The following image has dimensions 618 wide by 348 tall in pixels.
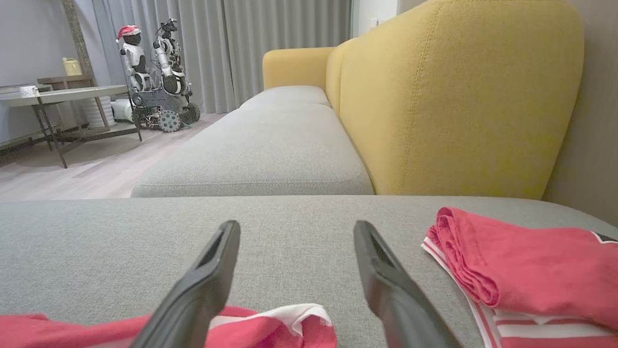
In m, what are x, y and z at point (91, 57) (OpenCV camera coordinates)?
(-2.343, -1.267, 3.094)

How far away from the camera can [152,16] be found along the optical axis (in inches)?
131.34

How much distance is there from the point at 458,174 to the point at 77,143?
2567mm

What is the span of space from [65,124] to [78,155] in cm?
71.1

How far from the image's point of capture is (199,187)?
61.0 centimetres

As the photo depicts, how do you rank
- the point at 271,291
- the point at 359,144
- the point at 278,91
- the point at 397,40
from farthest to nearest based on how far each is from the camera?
the point at 278,91 > the point at 359,144 > the point at 397,40 > the point at 271,291

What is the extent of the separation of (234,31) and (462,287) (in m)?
3.731

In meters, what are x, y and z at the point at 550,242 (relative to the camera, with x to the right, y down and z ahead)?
(0.204, 0.057, 0.245)

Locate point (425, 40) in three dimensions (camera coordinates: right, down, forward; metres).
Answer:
(0.191, -0.218, 0.507)

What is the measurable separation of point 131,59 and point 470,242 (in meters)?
3.791

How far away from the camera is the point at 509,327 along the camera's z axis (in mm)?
190

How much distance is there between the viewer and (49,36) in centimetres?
261.3

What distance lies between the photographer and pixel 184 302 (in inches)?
2.70

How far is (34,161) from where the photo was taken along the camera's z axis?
193.0 centimetres

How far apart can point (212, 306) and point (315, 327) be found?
0.134m

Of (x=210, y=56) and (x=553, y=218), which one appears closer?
(x=553, y=218)

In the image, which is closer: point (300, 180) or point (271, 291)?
point (271, 291)

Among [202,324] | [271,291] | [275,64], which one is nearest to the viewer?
[202,324]

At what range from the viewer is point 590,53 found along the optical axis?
0.508 metres

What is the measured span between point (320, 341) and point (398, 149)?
0.451 meters

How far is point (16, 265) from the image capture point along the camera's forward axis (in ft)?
0.906

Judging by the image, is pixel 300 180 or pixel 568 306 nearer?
pixel 568 306

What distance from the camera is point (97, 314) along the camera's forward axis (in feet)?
0.705
